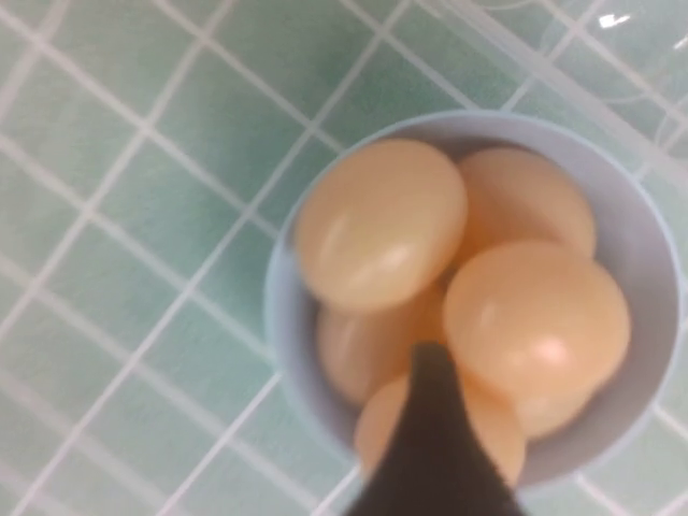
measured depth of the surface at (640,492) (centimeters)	24.5
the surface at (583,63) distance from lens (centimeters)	21.7
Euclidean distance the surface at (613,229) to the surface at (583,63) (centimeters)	5.8
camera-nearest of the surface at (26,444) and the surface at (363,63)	surface at (363,63)
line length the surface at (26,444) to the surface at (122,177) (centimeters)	12.3
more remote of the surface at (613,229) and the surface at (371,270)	surface at (613,229)
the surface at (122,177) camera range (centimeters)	24.9
